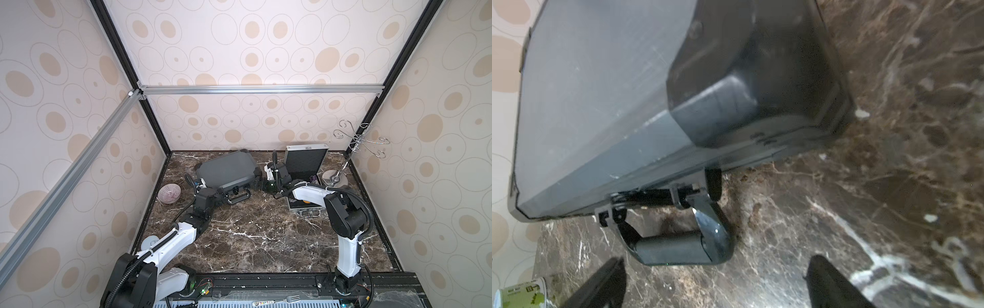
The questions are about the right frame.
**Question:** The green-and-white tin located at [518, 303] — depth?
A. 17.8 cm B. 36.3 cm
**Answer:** B. 36.3 cm

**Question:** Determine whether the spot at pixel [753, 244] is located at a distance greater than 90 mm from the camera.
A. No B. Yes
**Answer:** B. Yes

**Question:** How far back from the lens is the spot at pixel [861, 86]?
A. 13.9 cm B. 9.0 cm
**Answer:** A. 13.9 cm

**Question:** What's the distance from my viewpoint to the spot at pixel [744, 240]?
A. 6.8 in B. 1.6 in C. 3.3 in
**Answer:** A. 6.8 in

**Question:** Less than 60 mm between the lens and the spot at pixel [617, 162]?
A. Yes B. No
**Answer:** B. No

